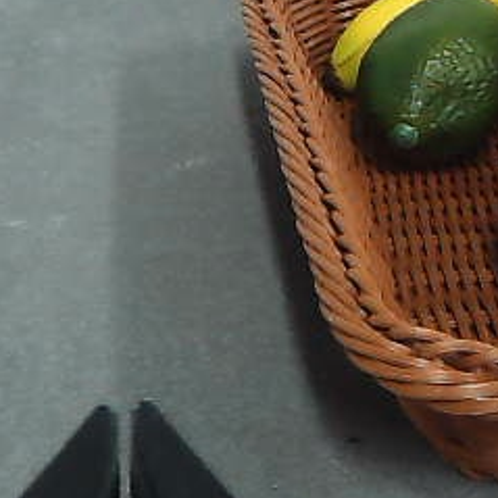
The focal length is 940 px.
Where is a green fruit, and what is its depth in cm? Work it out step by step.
Pixel: (440, 69)
Edge pixels: (387, 151), (490, 2)
Apparent size = √((490 - 387)² + (151 - 2)²) = 181 px
Real size ≈ 7.0 cm
Distance from the camera = focal length · real size / apparent size = 940 · 7.0 / 181 = 36.4 cm
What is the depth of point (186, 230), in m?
0.361
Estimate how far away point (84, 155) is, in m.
0.415
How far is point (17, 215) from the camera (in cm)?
37.8
